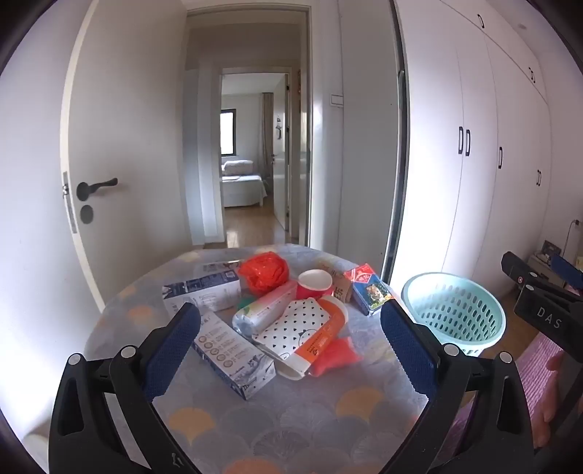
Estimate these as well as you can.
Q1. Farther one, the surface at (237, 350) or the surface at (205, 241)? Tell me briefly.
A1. The surface at (205, 241), by depth.

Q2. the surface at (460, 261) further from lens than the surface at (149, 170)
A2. Yes

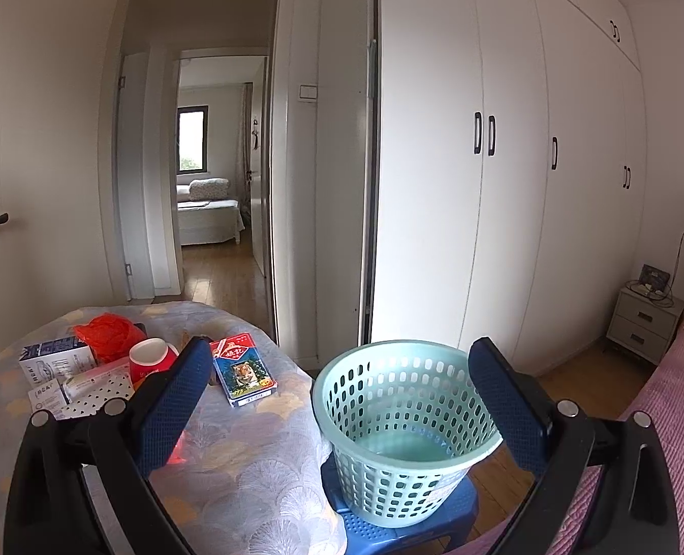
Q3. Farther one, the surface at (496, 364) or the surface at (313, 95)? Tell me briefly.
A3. The surface at (313, 95), by depth.

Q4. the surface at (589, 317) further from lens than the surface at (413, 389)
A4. Yes

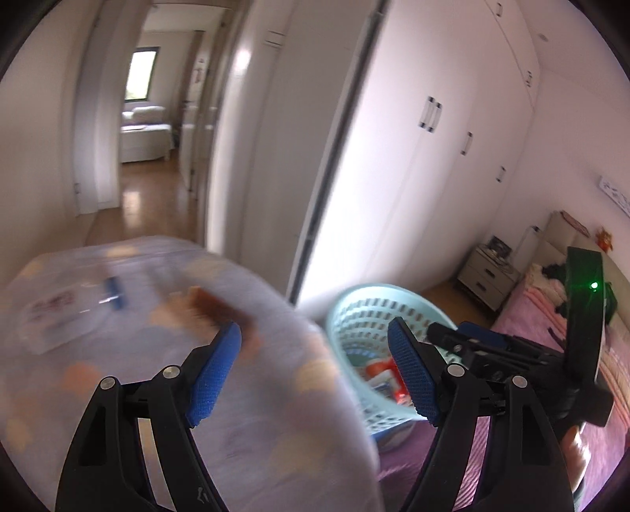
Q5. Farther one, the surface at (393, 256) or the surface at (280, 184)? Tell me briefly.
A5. The surface at (393, 256), by depth.

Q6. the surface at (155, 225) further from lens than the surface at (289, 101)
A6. Yes

